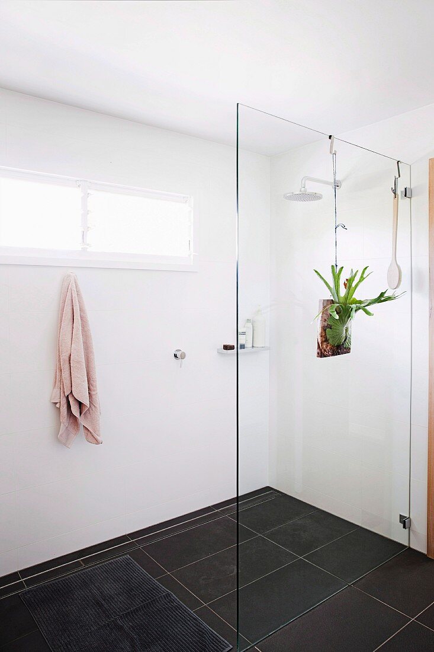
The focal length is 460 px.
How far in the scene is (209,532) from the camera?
2857 millimetres

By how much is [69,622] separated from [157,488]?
994 mm

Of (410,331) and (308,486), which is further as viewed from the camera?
(410,331)

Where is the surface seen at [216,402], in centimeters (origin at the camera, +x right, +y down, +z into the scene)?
(0, 53, 323)

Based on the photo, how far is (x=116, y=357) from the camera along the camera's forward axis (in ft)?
9.04

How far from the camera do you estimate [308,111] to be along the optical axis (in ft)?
8.39

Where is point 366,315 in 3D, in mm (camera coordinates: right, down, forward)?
(745, -54, 2297)

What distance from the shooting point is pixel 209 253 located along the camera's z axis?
3.14 metres

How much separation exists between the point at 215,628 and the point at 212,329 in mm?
1738

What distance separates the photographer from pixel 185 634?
197 centimetres

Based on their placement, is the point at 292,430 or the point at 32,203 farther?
the point at 32,203

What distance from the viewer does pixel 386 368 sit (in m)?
2.42

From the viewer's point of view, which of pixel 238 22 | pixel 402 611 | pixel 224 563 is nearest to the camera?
pixel 238 22

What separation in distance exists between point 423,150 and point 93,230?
74.1 inches

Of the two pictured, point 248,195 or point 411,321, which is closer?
point 248,195

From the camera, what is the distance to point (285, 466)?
2.00 metres

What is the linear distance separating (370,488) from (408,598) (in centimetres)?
51

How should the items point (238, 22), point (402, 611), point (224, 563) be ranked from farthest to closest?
point (224, 563) > point (402, 611) > point (238, 22)

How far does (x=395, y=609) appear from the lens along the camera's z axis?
84.1 inches

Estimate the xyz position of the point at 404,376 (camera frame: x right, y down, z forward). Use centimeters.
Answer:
(103, 27, 253)

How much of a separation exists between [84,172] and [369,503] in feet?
7.71

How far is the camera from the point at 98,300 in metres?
2.67

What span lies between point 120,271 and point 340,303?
1311 mm
